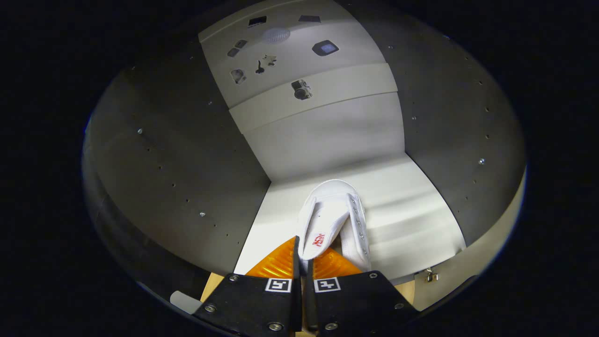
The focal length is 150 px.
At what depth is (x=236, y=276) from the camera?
6.1 centimetres

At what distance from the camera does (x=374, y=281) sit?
0.056m
